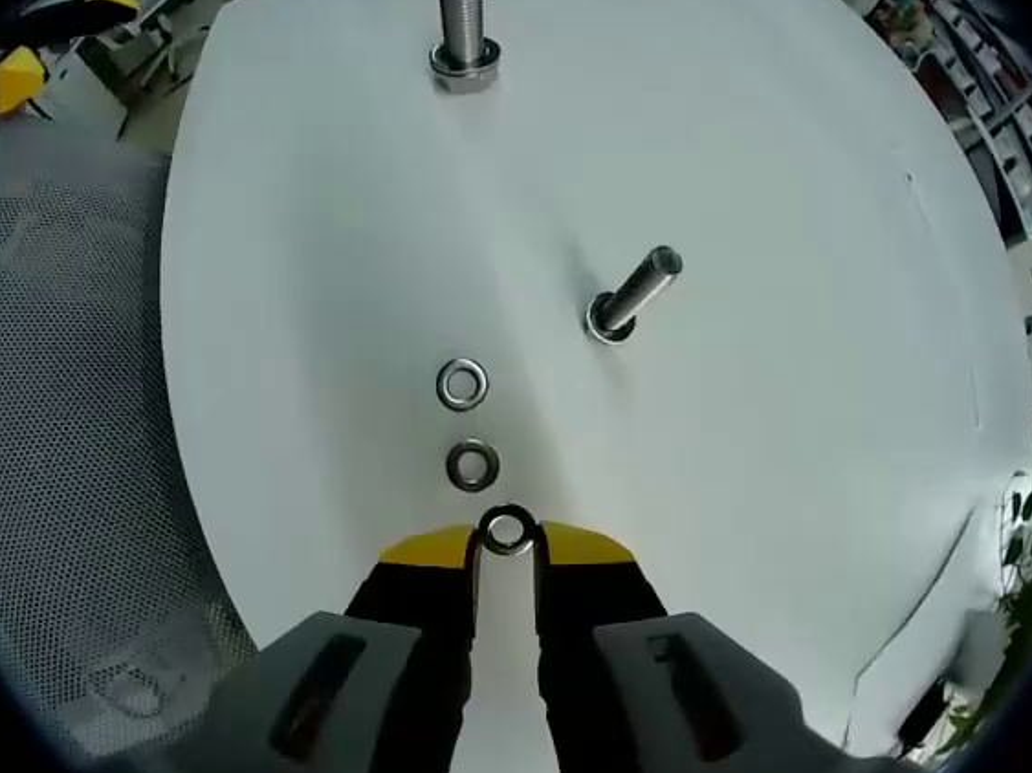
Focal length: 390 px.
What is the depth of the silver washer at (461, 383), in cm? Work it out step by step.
Physical span: about 1.9 cm
Opposite edges: (443, 402), (479, 366)
Span in pixels = sqrt((479 - 443)^2 + (402 - 366)^2) = 51 px
Depth = focal length * physical span / span in pixels = 390 * 1.9 / 51 = 14.5 cm
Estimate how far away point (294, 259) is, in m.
0.154
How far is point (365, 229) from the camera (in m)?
0.155
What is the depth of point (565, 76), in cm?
17.1
